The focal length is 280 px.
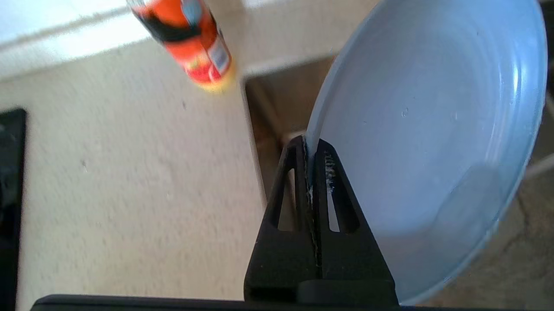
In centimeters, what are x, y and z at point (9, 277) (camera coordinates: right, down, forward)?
(-30.1, 13.3, 31.3)

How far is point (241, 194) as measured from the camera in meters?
0.303

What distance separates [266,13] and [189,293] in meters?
0.347

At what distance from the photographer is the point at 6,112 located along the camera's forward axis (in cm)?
38.3

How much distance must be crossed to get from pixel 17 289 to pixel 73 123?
7.84 inches

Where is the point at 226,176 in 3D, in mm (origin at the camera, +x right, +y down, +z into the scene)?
(-57, 20, 311)

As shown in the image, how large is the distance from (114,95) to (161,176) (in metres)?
0.138

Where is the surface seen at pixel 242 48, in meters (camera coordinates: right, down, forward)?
(-0.046, -0.141, 0.358)

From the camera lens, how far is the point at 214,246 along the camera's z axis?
292mm

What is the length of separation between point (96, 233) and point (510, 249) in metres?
0.584

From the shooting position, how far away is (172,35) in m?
0.239

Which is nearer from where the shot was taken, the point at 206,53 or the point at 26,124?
the point at 206,53

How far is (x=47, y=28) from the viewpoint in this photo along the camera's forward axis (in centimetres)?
35.4

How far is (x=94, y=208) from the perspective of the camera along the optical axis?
322 mm

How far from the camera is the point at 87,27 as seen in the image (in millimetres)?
359

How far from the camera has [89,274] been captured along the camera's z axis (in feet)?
0.987

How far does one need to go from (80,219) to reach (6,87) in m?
0.247

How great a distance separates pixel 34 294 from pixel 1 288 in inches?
1.63

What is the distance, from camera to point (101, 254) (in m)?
0.305
